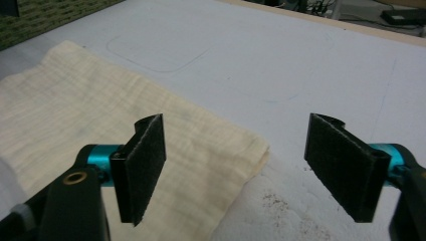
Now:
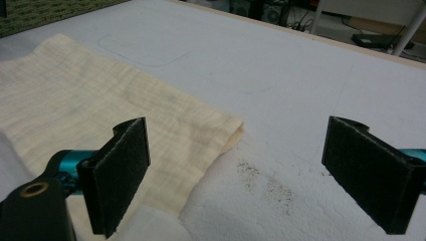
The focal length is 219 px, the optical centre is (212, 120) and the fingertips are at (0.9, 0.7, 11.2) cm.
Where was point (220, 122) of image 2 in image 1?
[242, 148]
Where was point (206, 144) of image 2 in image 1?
[226, 175]
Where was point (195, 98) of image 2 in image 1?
[212, 115]
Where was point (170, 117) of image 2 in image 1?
[184, 140]
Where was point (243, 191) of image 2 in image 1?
[271, 232]
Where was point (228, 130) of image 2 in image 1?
[251, 159]
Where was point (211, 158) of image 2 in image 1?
[232, 194]
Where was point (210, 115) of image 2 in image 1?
[230, 138]
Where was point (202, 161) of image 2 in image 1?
[222, 197]
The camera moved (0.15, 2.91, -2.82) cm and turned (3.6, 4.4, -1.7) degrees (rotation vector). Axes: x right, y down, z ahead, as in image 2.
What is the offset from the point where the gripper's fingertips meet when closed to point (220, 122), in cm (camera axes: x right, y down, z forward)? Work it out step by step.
In image 1: (242, 148)
Lens distortion: small
Without the rotation = (242, 148) rotated by (-3.6, -4.4, 1.7) degrees = (224, 162)
Shift in y = 162 - 122 = 40 px
Pixels from centre = 162 - 120 = 42 px
Depth = (focal length * move down - pixels from centre * move ahead) / shift = (219 * 2.91 - 42 * (-2.82)) / 40 = (637.29 - (-118.44)) / 40 = 755.73 / 40 = 18.9 cm
Right of the camera = (x - centre x) * depth / focal length = (220 - 212) * 18.9 / 219 = 0.7 cm
Down from the camera = (y - centre y) * depth / focal length = (122 - 120) * 18.9 / 219 = 0.2 cm
From the fingertips = (right, down, depth) - fingertips = (0.7, 0.2, 18.9) - (0.9, 0.7, 11.2) = (-0.2, -0.5, 7.7) cm
Would closing now pinch that exact spot? no
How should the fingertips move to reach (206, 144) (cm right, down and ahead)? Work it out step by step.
In image 1: (226, 175)
Lens distortion: small
Without the rotation = (226, 175) rotated by (-3.6, -4.4, 1.7) degrees = (207, 190)
Shift in y = 190 - 144 = 46 px
Pixels from centre = 190 - 120 = 70 px
Depth = (focal length * move down - pixels from centre * move ahead) / shift = (219 * 2.91 - 70 * (-2.82)) / 46 = (637.29 - (-197.4)) / 46 = 834.69 / 46 = 18.1 cm
Right of the camera = (x - centre x) * depth / focal length = (206 - 212) * 18.1 / 219 = -0.5 cm
Down from the camera = (y - centre y) * depth / focal length = (144 - 120) * 18.1 / 219 = 2.0 cm
From the fingertips = (right, down, depth) - fingertips = (-0.5, 2.0, 18.1) - (0.9, 0.7, 11.2) = (-1.4, 1.3, 6.9) cm
Would closing now pinch that exact spot? no
